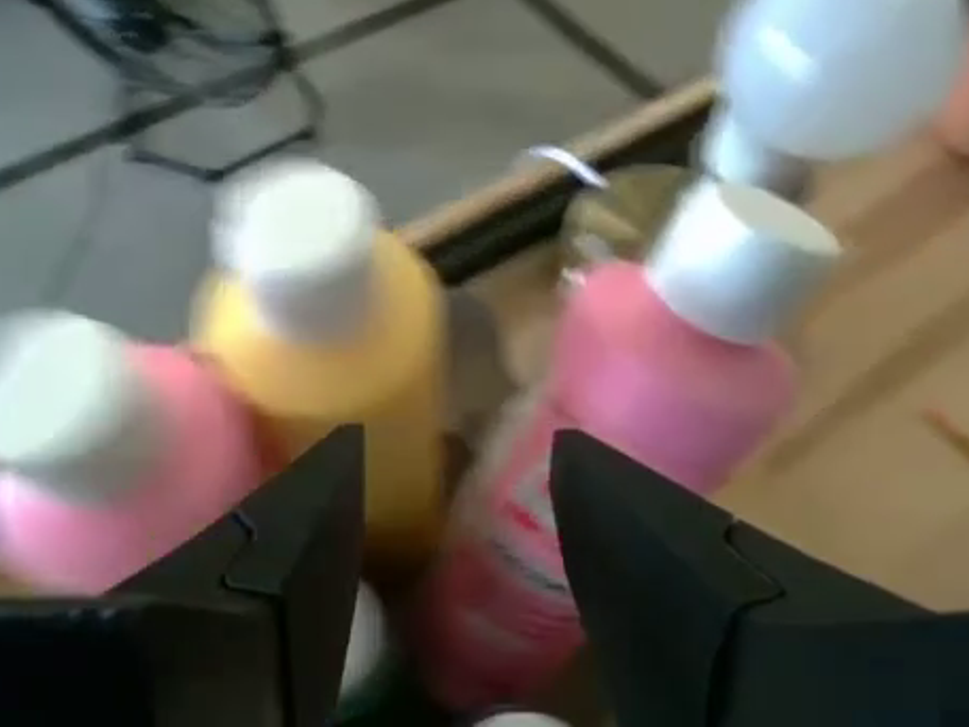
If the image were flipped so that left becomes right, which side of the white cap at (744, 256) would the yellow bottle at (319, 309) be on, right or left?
right
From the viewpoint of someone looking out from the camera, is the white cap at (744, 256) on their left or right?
right
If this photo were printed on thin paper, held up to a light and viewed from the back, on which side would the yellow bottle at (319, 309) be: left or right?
right
